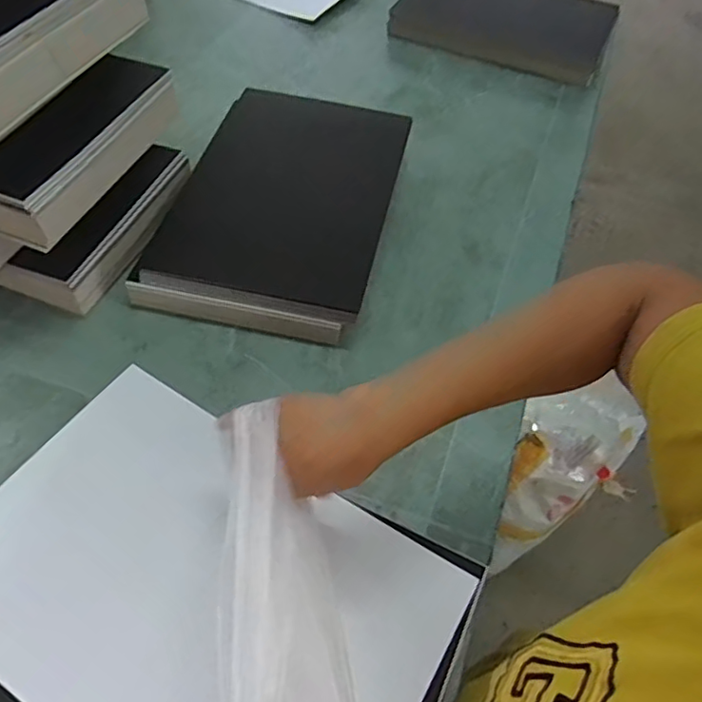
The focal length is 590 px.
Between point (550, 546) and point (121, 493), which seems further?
point (550, 546)

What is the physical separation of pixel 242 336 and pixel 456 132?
1.600 feet

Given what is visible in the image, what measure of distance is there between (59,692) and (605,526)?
122.5 cm

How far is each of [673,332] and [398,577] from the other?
0.929 feet

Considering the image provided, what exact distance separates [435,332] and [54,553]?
45.1 cm

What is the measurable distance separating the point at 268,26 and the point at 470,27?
378 mm

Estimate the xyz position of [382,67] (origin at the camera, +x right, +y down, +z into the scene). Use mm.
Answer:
(56, -500, 1033)

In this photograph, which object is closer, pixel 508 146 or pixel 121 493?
pixel 121 493

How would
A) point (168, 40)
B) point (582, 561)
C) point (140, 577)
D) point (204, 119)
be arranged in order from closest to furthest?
point (140, 577), point (204, 119), point (168, 40), point (582, 561)

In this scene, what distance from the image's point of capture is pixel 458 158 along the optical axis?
34.76 inches

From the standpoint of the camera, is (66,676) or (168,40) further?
(168,40)

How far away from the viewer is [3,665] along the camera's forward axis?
16.90 inches

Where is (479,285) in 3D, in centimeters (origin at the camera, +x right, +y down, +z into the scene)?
(16.0, -8.1, 73.0)

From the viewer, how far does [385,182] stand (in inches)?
32.59

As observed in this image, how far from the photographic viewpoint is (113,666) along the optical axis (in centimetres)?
43.6

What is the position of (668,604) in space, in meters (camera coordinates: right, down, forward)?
(0.140, 0.112, 0.259)

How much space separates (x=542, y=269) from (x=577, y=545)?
0.876 meters

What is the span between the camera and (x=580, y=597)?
134.4 cm

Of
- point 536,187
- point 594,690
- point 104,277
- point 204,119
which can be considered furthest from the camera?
point 204,119

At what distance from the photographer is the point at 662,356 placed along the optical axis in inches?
12.97

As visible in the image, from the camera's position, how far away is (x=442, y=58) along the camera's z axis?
1.064 meters

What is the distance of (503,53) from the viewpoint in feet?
3.494

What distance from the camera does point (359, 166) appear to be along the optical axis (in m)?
0.843
